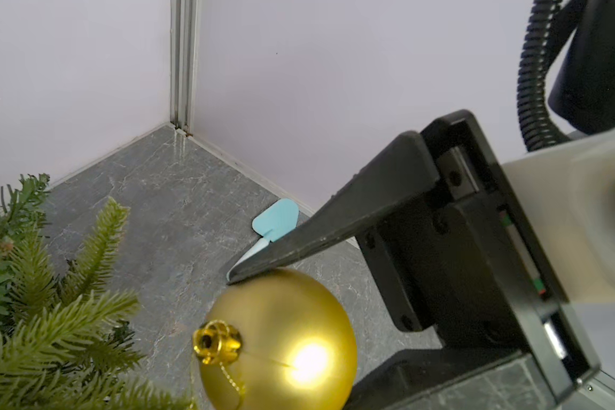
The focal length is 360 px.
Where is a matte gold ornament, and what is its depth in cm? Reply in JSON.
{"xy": [279, 357], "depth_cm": 10.8}
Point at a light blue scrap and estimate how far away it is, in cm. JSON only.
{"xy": [273, 219], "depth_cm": 61.0}
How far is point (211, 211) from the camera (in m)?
0.609
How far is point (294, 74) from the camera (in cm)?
57.8
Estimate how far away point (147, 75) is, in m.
0.648
